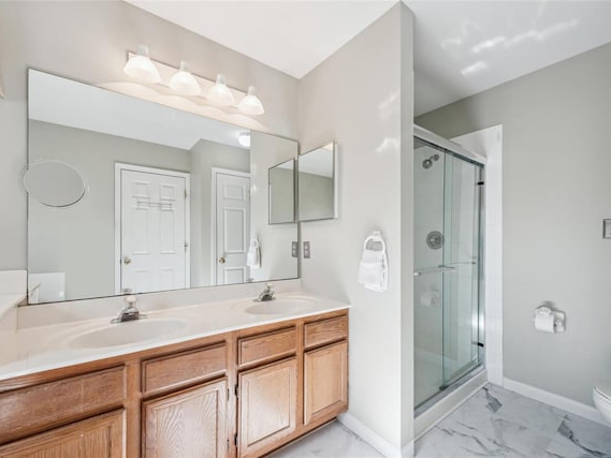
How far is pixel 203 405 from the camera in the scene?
129 cm

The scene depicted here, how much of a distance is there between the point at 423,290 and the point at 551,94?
1.75 meters

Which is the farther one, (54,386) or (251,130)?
(251,130)

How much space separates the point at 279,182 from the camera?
7.27 ft

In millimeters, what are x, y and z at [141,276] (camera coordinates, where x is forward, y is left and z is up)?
(1625, 917, -264)

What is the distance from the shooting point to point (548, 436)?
5.58ft

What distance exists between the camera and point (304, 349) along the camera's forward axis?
1.63 meters

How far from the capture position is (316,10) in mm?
1645

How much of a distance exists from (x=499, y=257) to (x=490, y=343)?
2.42 ft

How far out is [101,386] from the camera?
108 centimetres

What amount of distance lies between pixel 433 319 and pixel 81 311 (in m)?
2.27

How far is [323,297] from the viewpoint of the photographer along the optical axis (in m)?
2.05

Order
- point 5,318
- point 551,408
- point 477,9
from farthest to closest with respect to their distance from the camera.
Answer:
point 551,408
point 477,9
point 5,318

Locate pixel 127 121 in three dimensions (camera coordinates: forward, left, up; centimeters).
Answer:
(163, 100, 60)

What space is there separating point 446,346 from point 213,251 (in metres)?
1.96

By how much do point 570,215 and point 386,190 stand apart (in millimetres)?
1464

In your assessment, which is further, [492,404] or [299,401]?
[492,404]

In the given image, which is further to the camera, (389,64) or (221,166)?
(221,166)

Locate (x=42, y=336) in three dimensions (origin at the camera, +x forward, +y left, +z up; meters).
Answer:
(1.25, 1.12, -0.46)

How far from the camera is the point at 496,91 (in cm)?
237

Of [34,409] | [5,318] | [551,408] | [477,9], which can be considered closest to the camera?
[34,409]

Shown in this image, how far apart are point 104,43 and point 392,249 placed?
6.27ft

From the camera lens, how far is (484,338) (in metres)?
2.41
